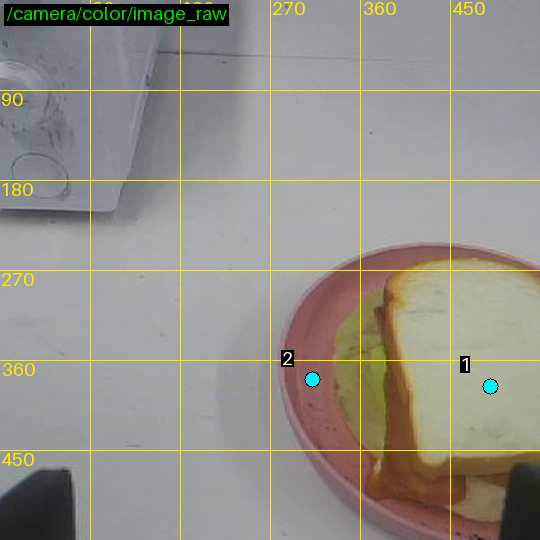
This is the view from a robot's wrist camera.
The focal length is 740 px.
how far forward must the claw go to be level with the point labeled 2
Around 29.0 cm
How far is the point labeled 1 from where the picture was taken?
Around 37.9 cm
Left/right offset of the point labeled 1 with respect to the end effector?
Right by 10.8 cm
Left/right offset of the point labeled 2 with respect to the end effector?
Right by 2.0 cm
